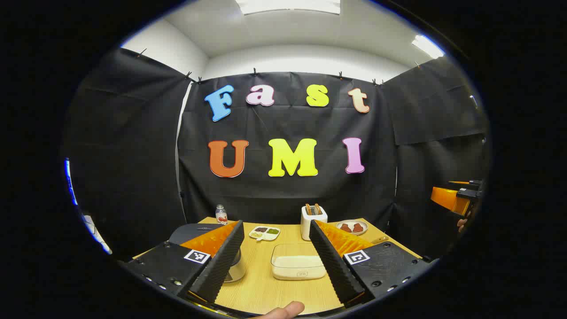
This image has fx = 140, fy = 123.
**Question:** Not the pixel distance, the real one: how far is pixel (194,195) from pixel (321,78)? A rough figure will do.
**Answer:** 59 inches.

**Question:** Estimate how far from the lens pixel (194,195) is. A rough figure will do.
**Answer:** 36 inches.

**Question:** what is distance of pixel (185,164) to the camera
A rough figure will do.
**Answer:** 36 inches.

